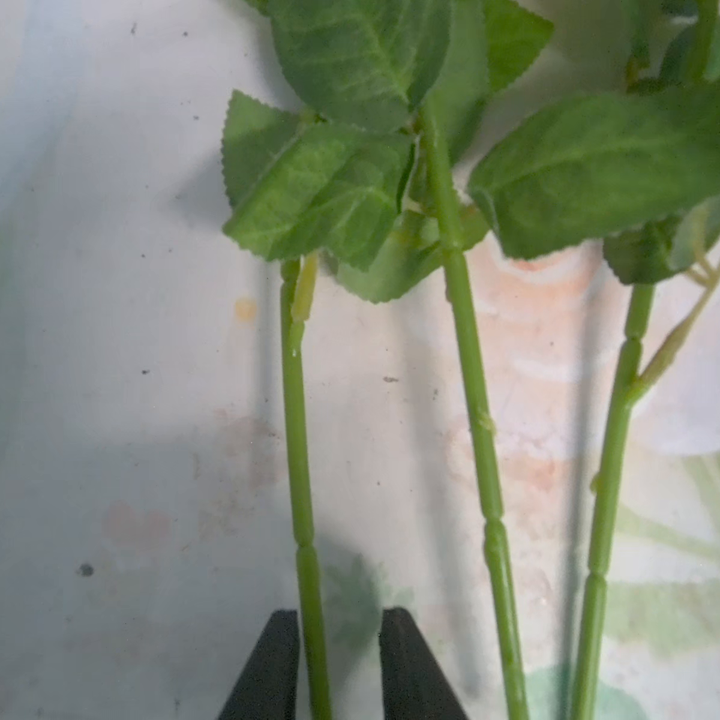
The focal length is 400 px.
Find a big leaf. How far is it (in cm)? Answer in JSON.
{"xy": [324, 198], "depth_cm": 8.0}
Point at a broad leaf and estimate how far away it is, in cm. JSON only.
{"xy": [360, 53], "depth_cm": 8.8}
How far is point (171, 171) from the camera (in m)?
0.105
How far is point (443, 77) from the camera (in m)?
0.091
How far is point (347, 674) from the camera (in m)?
0.098
